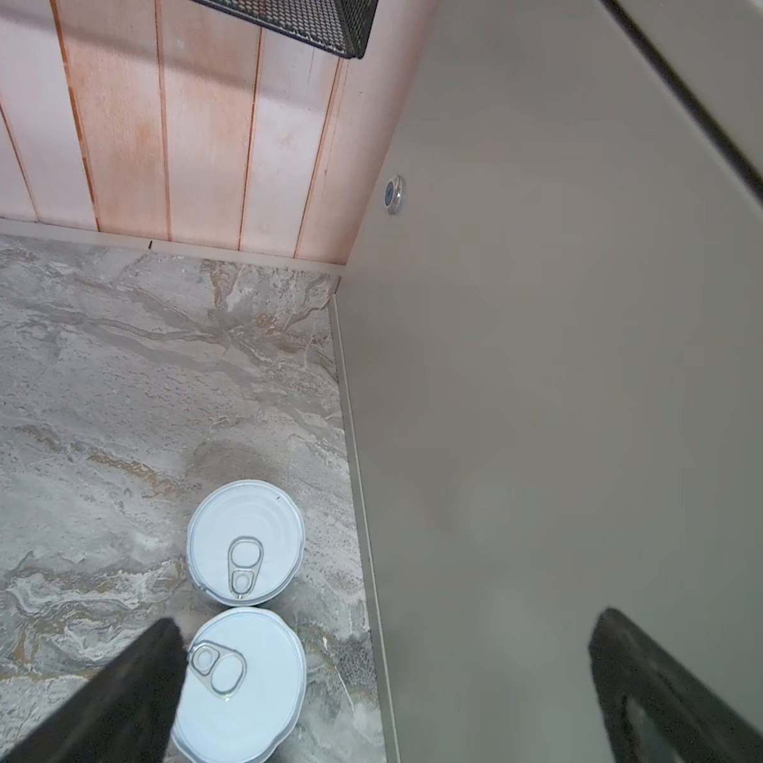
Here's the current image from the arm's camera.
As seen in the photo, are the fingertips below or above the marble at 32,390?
Below.
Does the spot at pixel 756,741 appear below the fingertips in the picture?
Yes.
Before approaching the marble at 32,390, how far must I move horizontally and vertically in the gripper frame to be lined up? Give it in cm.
27 cm left, 6 cm down.
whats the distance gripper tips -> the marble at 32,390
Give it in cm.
37 cm.
